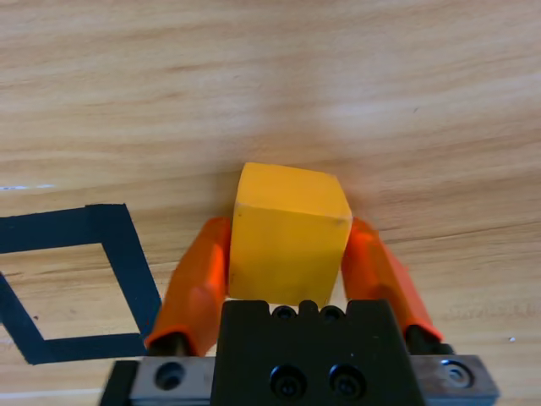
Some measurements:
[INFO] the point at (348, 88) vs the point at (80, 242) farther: The point at (80, 242).
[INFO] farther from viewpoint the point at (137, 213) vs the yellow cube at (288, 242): The point at (137, 213).
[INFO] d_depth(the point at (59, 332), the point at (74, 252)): 28 mm.
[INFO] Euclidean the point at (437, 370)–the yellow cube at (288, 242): 56 mm.
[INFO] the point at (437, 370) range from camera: 75 mm.
